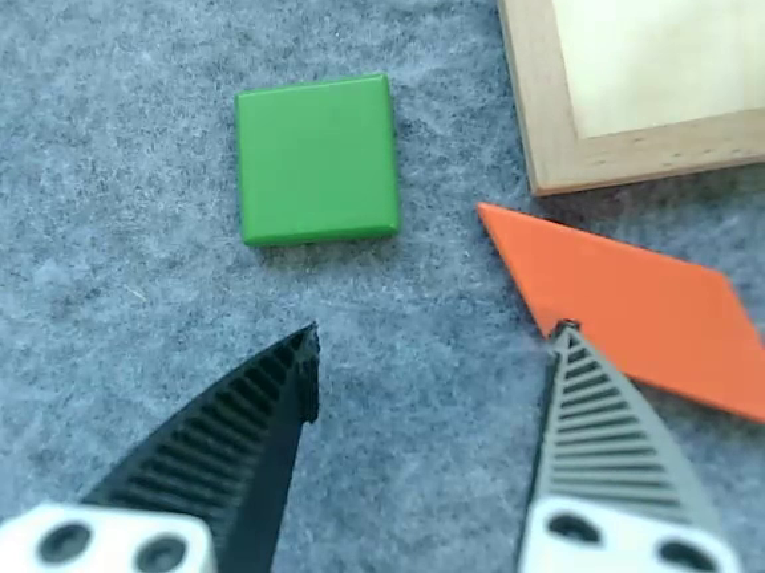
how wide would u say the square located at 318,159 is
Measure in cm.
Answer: 3.4
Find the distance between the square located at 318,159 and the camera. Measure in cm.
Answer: 12.9
